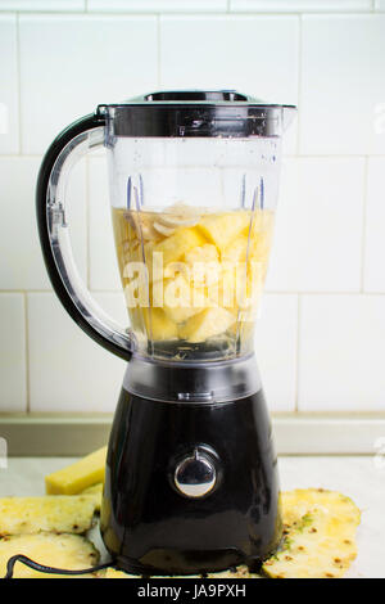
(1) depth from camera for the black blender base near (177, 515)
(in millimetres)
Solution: The camera is separated from the black blender base near (177, 515) by 793 millimeters.
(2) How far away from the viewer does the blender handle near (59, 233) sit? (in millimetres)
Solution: The photo places the blender handle near (59, 233) at a depth of 835 millimeters.
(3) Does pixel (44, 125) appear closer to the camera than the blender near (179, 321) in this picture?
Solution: No.
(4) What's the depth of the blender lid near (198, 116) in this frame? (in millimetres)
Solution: The z-distance from the camera to the blender lid near (198, 116) is 771 millimeters.
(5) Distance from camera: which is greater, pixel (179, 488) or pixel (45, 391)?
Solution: Comparing pixel (179, 488) with pixel (45, 391), the object at greater depth is pixel (45, 391).
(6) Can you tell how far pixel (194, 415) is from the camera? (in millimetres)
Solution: The estimated depth of pixel (194, 415) from the camera is 795 millimeters.
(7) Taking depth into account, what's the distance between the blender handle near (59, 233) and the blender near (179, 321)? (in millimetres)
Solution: The blender handle near (59, 233) and the blender near (179, 321) sit about 123 millimeters from each other.
